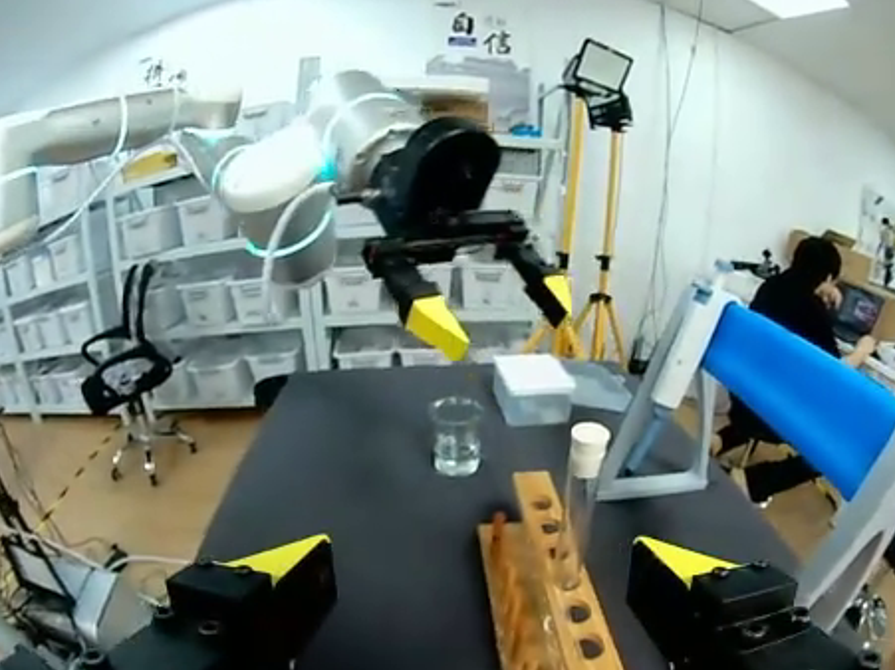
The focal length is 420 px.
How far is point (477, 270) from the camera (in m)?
1.854
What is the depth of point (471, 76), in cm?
183.8
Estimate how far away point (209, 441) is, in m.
1.817
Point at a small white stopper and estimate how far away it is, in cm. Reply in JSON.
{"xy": [588, 437], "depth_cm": 22.4}
